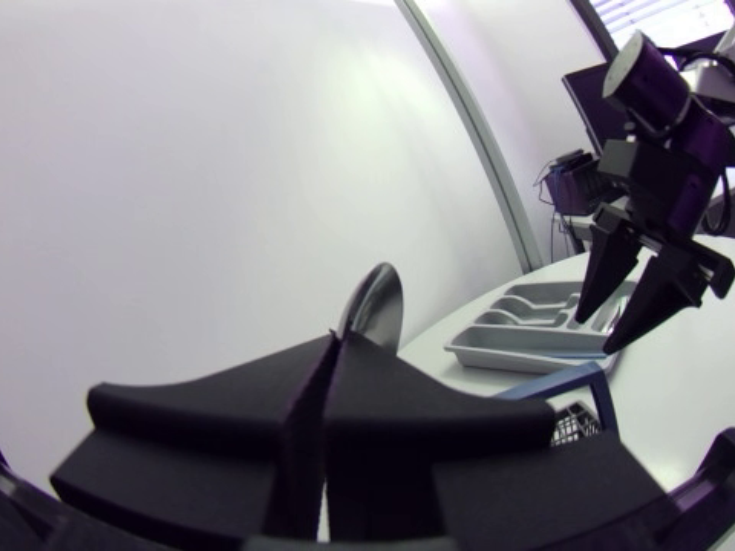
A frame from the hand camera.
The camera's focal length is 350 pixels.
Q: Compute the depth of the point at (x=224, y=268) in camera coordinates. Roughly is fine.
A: 0.70 m.
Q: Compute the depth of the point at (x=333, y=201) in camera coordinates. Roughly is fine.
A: 0.89 m.
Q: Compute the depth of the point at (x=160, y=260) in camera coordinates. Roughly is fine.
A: 0.61 m.
